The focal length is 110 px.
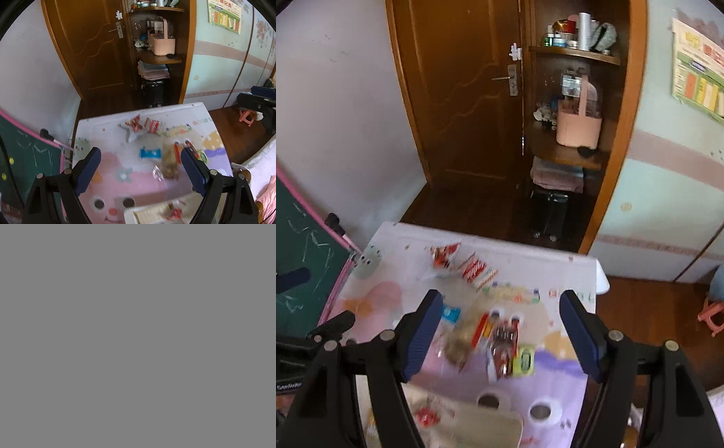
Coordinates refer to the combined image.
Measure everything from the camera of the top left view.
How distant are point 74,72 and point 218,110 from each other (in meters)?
2.01

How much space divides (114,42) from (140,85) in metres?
0.69

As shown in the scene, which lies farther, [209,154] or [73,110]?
[73,110]

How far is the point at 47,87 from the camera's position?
0.82m

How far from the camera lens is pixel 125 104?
1473 millimetres

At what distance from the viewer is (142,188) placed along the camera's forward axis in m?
0.31

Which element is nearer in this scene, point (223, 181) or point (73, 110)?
point (223, 181)

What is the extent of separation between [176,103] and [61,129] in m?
1.24

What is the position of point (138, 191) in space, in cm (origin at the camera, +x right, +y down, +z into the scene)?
(0.0, 26.6, 30.5)

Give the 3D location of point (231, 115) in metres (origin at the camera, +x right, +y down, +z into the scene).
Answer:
(1.347, 0.021, 1.187)

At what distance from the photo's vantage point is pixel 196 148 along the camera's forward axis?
1.221 ft

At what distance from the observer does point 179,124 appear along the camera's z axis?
1.478 ft

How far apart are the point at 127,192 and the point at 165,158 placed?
0.18m

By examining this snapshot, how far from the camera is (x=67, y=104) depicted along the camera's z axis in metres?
1.17

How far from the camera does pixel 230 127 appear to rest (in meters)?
1.08

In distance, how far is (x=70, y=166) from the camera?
0.91 metres

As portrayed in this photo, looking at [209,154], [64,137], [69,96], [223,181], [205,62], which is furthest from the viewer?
[69,96]

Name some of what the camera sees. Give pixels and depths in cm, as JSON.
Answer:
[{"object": "shallow white plastic tray", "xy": [130, 214], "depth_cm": 22.5}, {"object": "flat blue foil packet", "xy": [150, 153], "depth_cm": 37.3}, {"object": "bench", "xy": [108, 179], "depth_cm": 34.0}, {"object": "crumpled red-and-white wrapper", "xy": [134, 124], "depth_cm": 40.4}]
